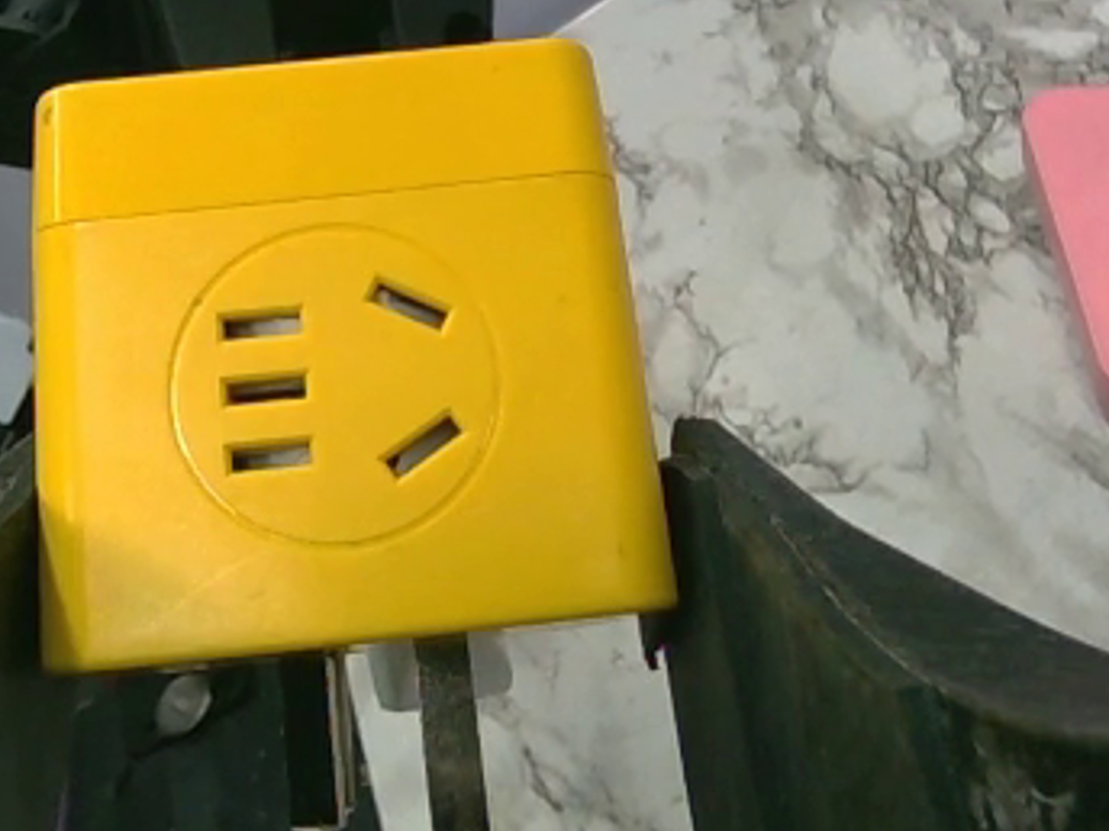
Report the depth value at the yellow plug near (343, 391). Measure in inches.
Around 4.6 in.
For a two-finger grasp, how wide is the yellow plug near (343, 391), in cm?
Around 5.7 cm.
